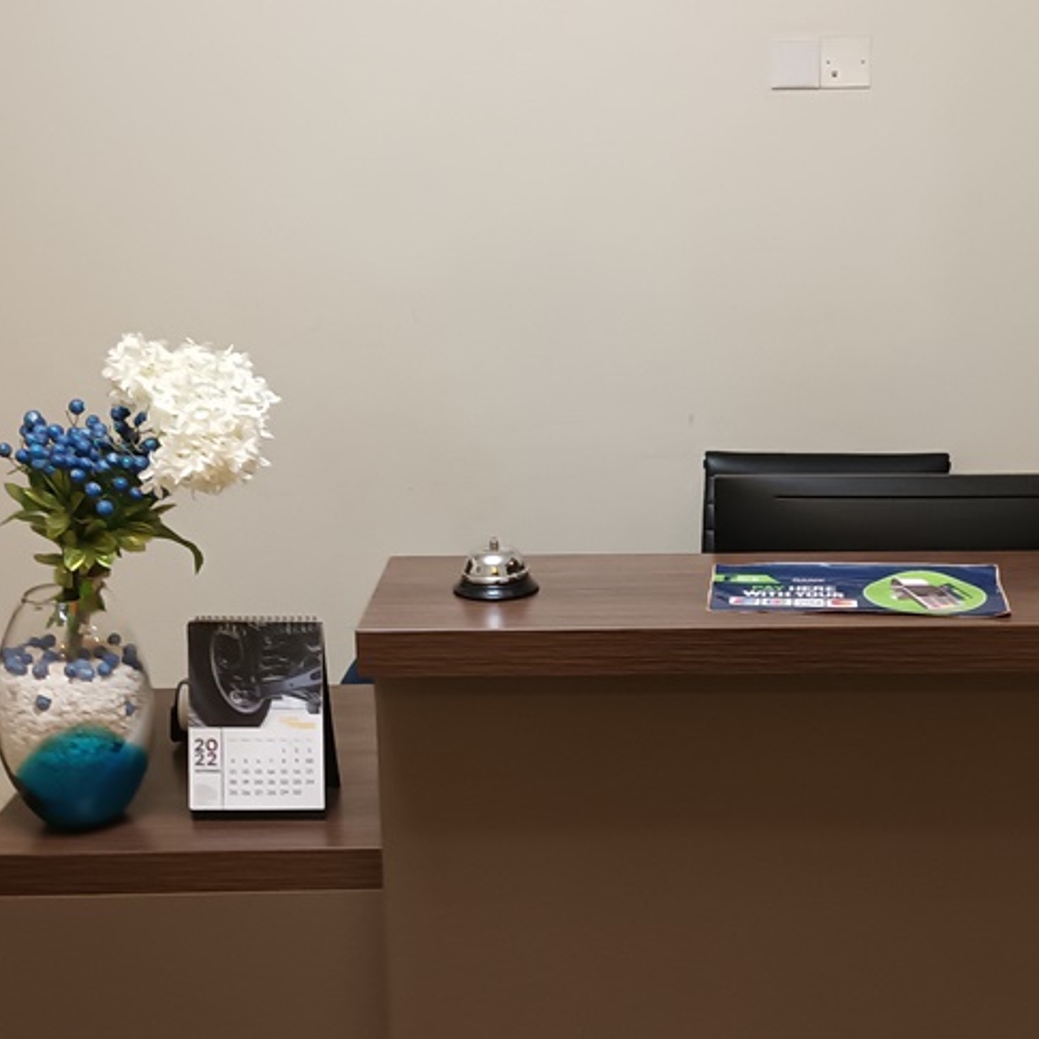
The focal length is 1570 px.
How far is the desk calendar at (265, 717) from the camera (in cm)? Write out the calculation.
Edges: (255, 617), (255, 816)
True span ≈ 22.7 cm
Span in the image = 816 - 617 = 199 px
Depth = focal length × true span / span in the image = 1570 × 22.7 / 199 = 179.1 cm
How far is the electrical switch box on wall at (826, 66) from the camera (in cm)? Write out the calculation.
Edges: (769, 64), (869, 62)
True span ≈ 18.9 cm
Span in the image = √((869 - 769)² + (64 - 62)²) = 100 px
Depth = focal length × true span / span in the image = 1570 × 18.9 / 100 = 296.7 cm
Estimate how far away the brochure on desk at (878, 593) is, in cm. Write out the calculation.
Edges: (710, 585), (1003, 591)
True span ≈ 32.4 cm
Span in the image = √((1003 - 710)² + (591 - 585)²) = 293 px
Depth = focal length × true span / span in the image = 1570 × 32.4 / 293 = 173.6 cm
